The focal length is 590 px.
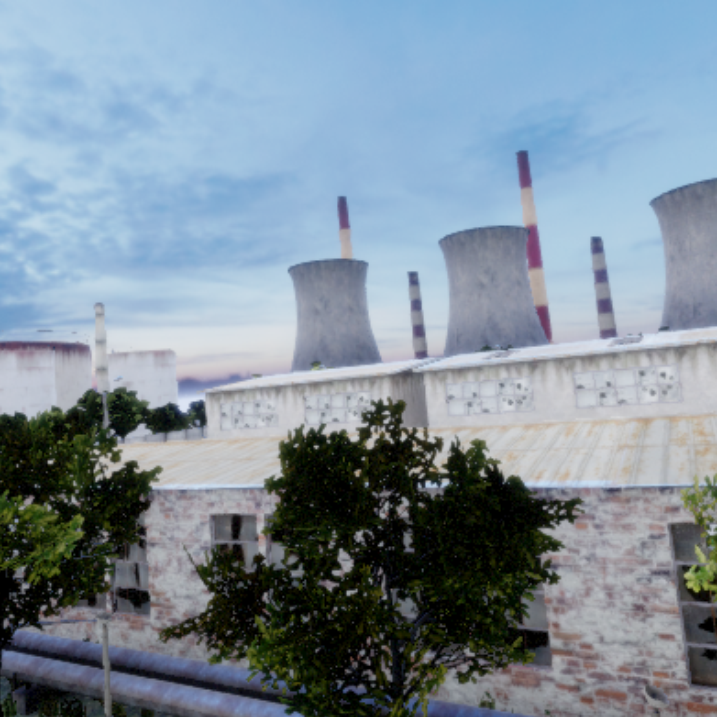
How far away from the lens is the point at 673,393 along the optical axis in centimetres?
4495

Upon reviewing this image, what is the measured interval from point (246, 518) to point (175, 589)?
3310 mm

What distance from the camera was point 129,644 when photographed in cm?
1904

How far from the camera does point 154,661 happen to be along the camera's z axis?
15.3 metres

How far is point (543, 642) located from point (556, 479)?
561 centimetres

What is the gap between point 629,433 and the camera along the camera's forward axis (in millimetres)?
15391

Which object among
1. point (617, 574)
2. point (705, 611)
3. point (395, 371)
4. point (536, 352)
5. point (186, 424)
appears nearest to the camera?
point (617, 574)

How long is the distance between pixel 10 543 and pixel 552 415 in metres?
28.2

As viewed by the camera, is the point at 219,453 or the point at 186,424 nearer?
the point at 219,453

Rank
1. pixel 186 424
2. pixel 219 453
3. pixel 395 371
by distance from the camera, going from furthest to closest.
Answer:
pixel 186 424, pixel 395 371, pixel 219 453

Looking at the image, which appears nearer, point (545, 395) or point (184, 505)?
point (184, 505)

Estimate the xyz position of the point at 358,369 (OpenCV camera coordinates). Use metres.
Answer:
(0.13, 0.88, 45.56)

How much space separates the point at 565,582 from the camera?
1238cm

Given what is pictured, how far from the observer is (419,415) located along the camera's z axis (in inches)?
1698

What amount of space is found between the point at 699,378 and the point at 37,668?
30.6m

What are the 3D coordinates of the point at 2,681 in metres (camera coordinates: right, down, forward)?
(-10.19, 9.30, 18.23)

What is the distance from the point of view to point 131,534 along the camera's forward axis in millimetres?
16910

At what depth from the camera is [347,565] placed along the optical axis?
1508cm

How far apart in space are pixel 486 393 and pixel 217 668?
122 feet

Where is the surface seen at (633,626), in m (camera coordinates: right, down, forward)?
(5.54, 5.37, 11.73)

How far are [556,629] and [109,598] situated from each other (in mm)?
13995

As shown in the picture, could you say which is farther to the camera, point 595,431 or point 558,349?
point 558,349

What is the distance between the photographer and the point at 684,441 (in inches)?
547
